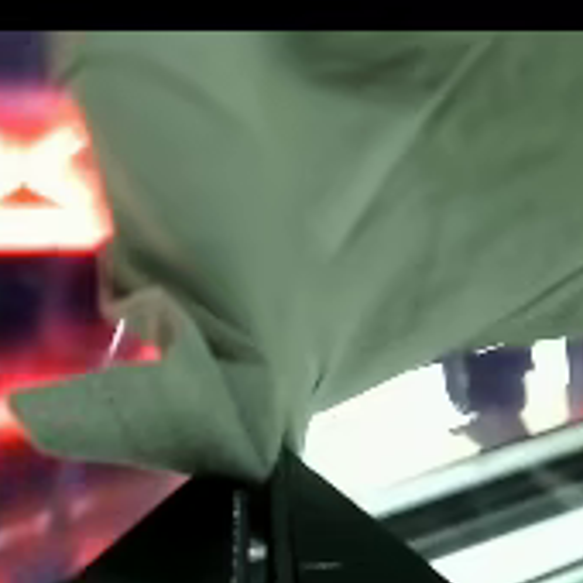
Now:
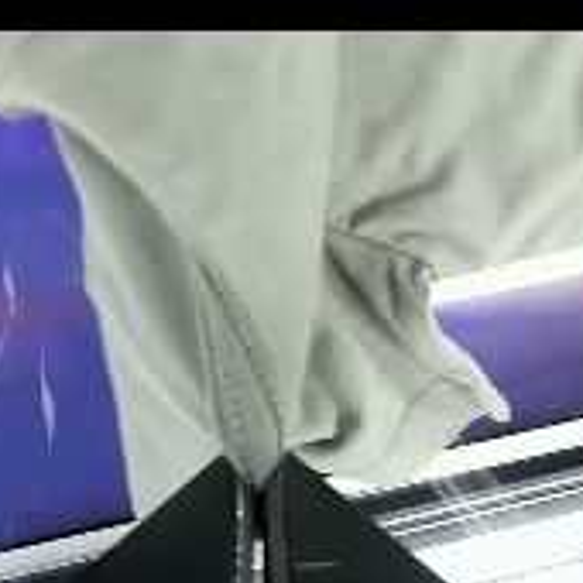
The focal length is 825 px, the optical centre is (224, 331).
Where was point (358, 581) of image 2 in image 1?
on the gripper
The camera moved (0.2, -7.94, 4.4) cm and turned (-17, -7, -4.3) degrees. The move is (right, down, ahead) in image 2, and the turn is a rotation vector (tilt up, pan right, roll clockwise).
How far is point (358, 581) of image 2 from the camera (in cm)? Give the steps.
Same point in image 1: it moves with the camera, so can't triangulate
Depth ≈ 10.9 cm
